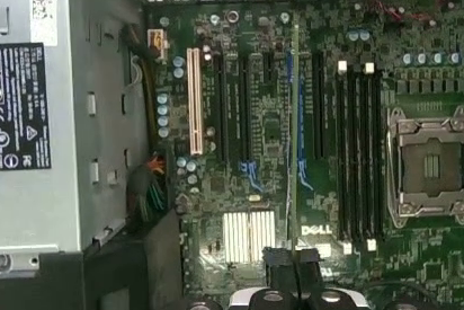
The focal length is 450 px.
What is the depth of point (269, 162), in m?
0.38
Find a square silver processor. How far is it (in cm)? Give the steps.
Pixel: (434, 178)
Edge pixels: (431, 118), (434, 215)
Apparent size = sqrt((434 - 431)**2 + (215 - 118)**2) = 97 px
True size ~ 8.3 cm
Depth = focal length * true size / apparent size = 450 * 8.3 / 97 = 38.5 cm
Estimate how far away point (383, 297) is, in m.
0.38
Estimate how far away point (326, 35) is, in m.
0.37
